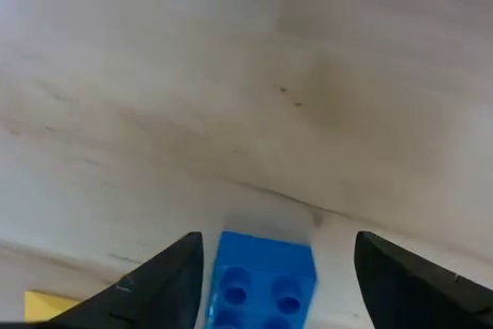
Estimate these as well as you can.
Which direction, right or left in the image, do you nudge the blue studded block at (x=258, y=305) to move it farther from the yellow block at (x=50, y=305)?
Right.

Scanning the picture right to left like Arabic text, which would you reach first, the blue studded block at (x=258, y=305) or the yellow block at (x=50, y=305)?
The blue studded block.

